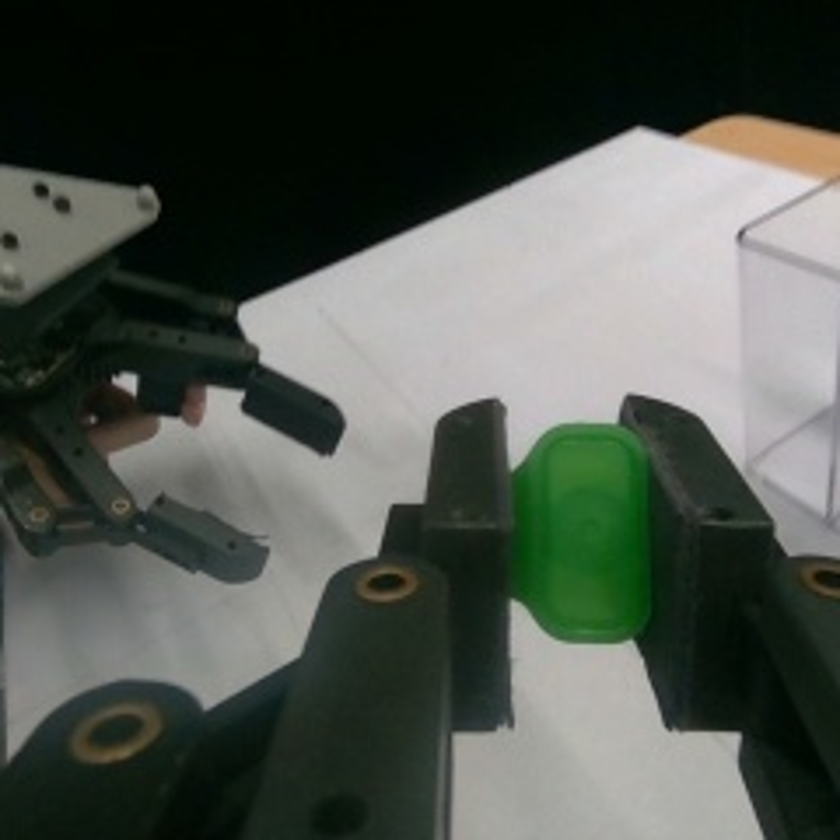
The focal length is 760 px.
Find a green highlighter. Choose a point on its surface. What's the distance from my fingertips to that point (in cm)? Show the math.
Where the fingertips would meet: pixel (555, 477), depth ~ 11.2 cm
Green highlighter: pixel (582, 565), depth ~ 8.7 cm
Ahead = object depth - fingertip depth = 8.7 - 11.2 = -2.5 cm
Right of the fingertips ~ 0.1 cm
Down from the fingertips ~ 0.8 cm
Straight-line distance = sqrt(ahead**2 + right**2 + down**2) = sqrt((-2.5)**2 + 0.1**2 + 0.8**2) = 2.6 cm
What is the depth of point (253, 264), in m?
0.962
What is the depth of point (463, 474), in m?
0.087
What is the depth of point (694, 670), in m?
0.078
